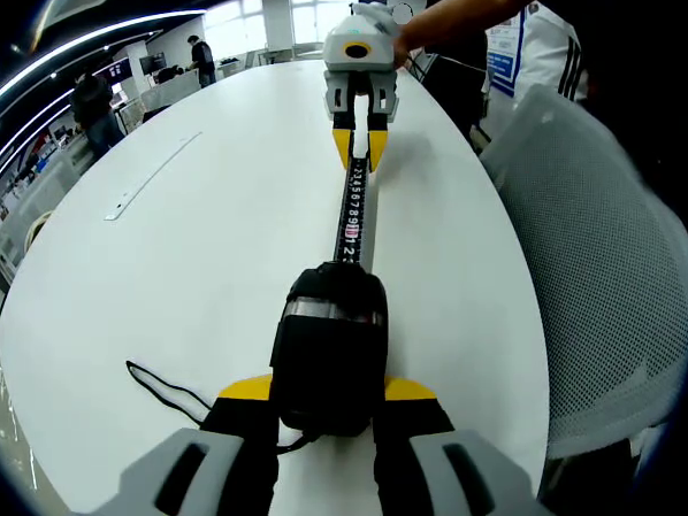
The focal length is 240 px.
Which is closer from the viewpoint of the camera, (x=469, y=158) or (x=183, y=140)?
(x=469, y=158)

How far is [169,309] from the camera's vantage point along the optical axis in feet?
0.584

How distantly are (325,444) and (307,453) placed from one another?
1.3 cm

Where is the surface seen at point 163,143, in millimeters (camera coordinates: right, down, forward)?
(-460, -305, 450)

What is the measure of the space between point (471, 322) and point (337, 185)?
209 millimetres

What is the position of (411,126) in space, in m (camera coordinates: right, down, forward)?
(0.134, -0.263, 0.425)

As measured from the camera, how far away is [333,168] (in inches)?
12.22

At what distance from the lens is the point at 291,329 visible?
0.090m

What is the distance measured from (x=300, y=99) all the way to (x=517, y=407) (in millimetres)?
747

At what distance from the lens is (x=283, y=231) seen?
0.237 metres

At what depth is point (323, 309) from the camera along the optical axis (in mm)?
93

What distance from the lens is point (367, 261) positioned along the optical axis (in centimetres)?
21.5

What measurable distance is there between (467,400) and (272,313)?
6.47 inches

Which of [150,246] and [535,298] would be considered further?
[150,246]

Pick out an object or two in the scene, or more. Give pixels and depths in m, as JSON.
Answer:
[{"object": "tape measure case", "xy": [330, 338], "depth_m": 0.086}]

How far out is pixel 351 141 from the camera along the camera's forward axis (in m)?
0.254

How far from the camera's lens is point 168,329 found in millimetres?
166

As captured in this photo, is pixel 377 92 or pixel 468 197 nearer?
pixel 377 92
